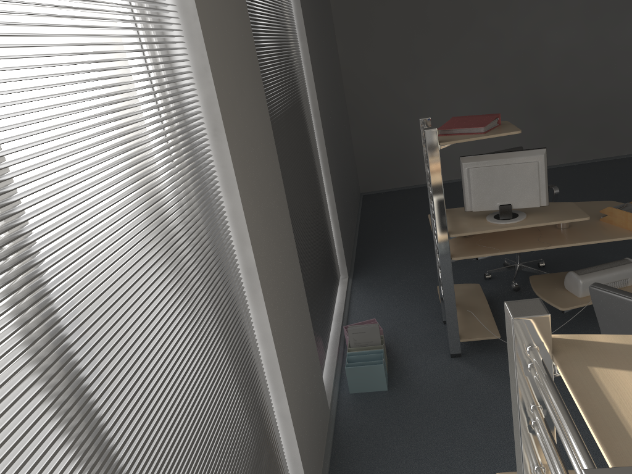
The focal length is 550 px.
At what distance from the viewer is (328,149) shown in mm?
4966

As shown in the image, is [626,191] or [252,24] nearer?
[252,24]

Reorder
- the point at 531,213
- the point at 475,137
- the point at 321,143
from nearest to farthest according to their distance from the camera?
the point at 475,137 → the point at 531,213 → the point at 321,143

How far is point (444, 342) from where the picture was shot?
393 centimetres

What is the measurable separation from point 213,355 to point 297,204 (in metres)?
1.88

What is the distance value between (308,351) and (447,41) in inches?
224

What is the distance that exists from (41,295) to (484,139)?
291 inches

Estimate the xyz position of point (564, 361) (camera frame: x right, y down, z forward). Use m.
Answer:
(0.48, 0.24, 1.05)

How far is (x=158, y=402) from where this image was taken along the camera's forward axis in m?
1.38

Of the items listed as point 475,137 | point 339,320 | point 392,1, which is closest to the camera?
point 475,137

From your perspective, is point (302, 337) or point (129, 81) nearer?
point (129, 81)

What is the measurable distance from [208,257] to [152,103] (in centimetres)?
56

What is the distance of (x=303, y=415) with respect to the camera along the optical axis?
2664 mm

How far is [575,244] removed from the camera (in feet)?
11.0

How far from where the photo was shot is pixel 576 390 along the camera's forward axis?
966mm

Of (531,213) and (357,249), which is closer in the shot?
(531,213)

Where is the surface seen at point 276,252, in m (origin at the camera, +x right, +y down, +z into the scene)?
(-0.18, 0.07, 2.55)

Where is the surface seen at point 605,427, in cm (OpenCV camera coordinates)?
(46, 30, 87)

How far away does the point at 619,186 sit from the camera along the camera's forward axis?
21.1ft

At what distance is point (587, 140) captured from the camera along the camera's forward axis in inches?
295

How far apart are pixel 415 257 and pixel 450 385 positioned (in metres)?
2.20

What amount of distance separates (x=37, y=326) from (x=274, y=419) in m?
1.58

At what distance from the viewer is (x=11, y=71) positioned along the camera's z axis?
119 cm
